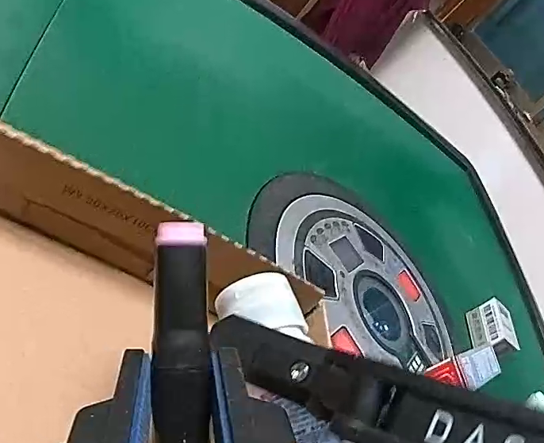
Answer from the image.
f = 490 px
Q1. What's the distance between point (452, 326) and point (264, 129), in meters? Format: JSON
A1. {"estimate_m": 0.229}

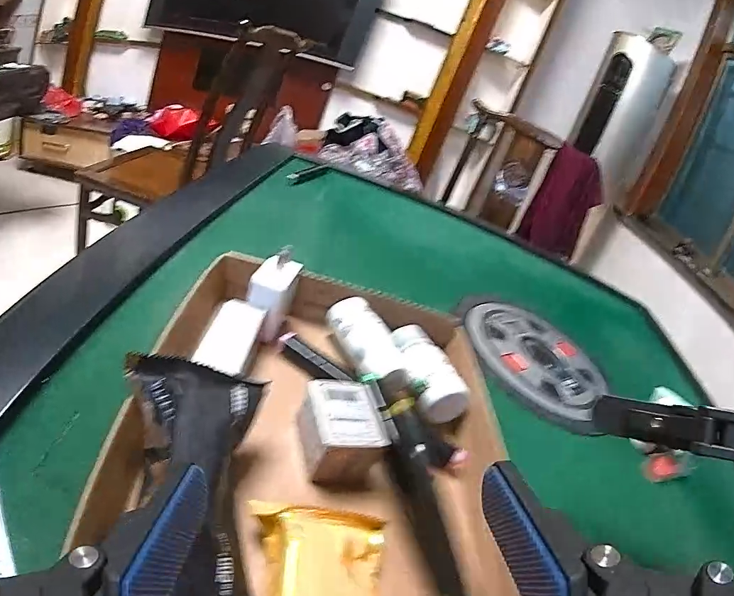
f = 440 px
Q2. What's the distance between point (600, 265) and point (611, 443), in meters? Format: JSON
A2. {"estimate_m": 2.047}

